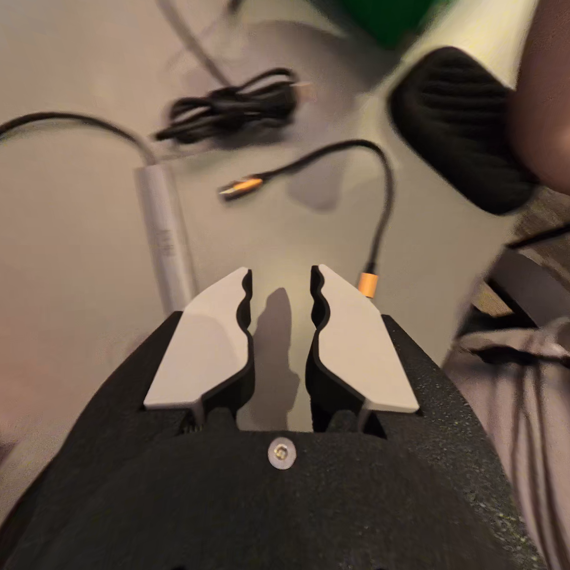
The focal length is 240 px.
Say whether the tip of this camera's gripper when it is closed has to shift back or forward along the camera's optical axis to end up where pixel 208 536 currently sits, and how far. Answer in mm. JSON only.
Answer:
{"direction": "back", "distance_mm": 105}

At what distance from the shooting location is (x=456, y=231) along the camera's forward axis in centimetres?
23.6

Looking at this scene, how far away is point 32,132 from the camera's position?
0.17 meters

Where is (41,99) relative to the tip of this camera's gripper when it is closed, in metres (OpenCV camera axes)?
(-0.182, -0.131, 0.036)

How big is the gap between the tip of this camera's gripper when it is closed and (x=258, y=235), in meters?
0.07

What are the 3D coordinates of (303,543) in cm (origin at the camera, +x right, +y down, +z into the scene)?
(0.3, 4.2, 3.8)

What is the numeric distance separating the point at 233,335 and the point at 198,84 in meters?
0.23

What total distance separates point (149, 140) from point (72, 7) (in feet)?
0.42

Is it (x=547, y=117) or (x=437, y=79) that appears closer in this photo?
(x=547, y=117)

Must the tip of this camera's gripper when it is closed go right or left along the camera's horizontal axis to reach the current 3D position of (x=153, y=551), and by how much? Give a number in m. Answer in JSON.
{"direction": "left", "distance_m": 0.019}

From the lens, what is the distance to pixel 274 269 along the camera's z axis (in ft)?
0.64

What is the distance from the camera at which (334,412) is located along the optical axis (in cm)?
7.2

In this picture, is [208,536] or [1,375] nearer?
[208,536]

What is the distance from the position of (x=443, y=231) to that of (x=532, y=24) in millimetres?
164

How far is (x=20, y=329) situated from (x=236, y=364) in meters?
0.18

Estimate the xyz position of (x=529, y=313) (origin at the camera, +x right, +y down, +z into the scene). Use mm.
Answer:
(375, 44, 366)

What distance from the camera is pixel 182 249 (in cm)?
18.2

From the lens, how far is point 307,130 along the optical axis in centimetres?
22.1

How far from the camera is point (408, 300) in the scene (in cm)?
21.4

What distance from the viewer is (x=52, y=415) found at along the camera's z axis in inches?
6.01

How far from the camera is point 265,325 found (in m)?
0.19

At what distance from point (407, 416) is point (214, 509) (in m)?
0.05

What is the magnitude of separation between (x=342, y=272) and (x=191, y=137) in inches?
6.21

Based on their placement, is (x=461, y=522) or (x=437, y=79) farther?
(x=437, y=79)

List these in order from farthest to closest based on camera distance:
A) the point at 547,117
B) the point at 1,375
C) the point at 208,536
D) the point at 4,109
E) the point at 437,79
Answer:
the point at 437,79 > the point at 547,117 > the point at 4,109 > the point at 1,375 > the point at 208,536

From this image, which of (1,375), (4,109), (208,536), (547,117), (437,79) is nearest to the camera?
(208,536)

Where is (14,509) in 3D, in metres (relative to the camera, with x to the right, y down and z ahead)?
(-0.149, 0.124, 0.132)
